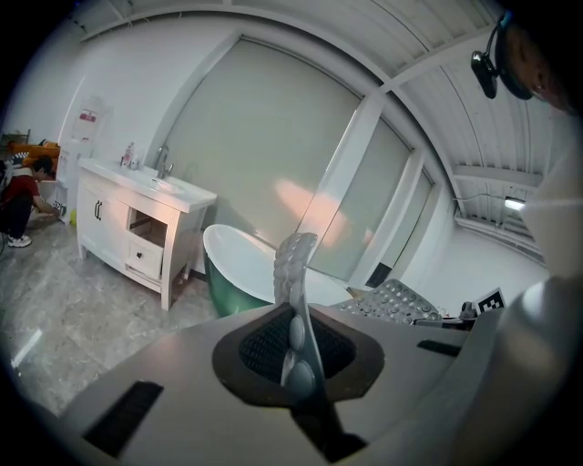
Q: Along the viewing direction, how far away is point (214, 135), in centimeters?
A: Looks like 97.0 centimeters.
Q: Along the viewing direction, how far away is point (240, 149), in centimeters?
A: Looks like 106.7 centimeters.
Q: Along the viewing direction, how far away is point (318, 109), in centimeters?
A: Looks like 108.8 centimeters.
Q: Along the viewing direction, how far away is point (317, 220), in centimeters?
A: Looks like 127.5 centimeters.
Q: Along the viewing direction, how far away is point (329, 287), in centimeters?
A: Looks like 124.4 centimeters.
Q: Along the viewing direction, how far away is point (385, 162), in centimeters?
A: Looks like 140.3 centimeters.
